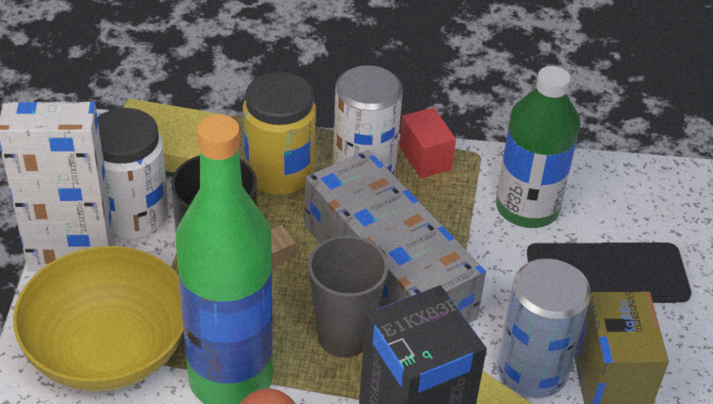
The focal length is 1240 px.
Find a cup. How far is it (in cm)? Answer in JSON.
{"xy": [346, 275], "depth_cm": 113.7}
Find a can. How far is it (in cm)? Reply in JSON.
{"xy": [542, 327], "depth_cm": 104.4}
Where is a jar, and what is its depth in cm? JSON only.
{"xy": [279, 131], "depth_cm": 121.2}
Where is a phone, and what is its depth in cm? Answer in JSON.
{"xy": [623, 267], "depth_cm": 122.3}
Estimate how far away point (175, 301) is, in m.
1.139
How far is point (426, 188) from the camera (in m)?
1.297
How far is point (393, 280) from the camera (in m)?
1.126
